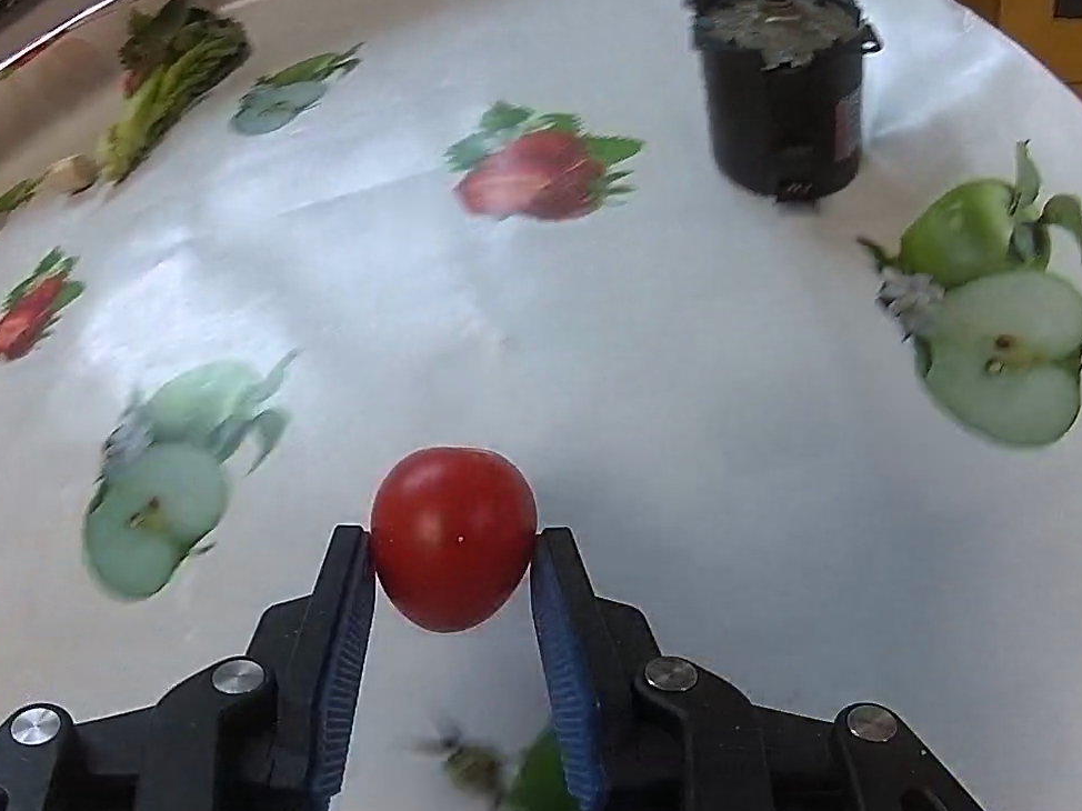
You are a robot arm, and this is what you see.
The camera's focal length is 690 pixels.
How far does the camera sit from the red tomato? Measure in meters. A rough figure will do. Leave out the unit. 0.11
In the real world, how wide is the red tomato? Measure in meters. A rough figure will do. Leave out the unit. 0.03
